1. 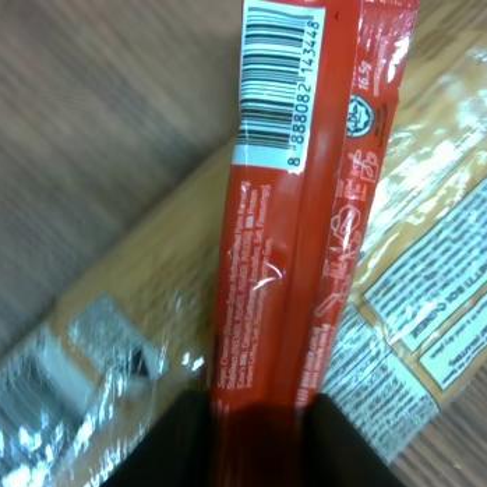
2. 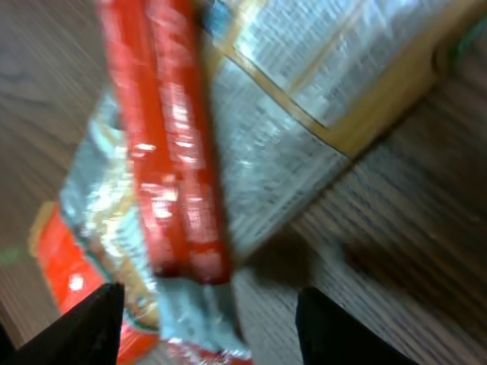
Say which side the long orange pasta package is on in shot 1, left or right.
right

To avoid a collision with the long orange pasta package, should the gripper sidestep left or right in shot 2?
right

